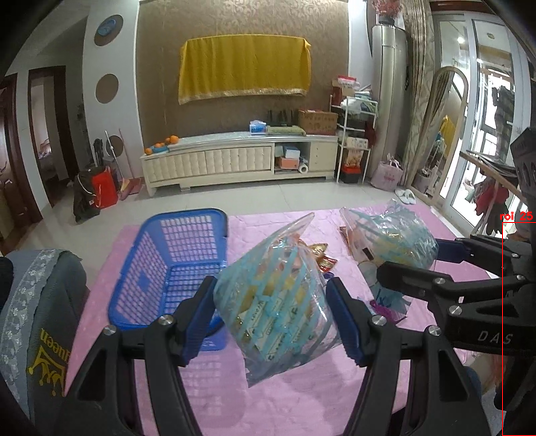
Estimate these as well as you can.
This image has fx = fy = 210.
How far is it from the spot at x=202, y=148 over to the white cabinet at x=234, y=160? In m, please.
0.28 m
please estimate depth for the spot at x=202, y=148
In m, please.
1.43 m
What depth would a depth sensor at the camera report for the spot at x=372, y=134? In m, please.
1.50 m
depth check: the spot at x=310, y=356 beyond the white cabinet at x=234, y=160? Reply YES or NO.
NO
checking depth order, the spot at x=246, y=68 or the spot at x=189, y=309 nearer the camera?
The spot at x=189, y=309
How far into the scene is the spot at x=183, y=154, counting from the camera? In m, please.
1.42 m
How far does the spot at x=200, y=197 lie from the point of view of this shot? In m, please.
1.51 m
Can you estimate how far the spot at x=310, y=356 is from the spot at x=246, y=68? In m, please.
1.86 m
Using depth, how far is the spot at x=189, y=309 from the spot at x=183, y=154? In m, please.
1.60 m
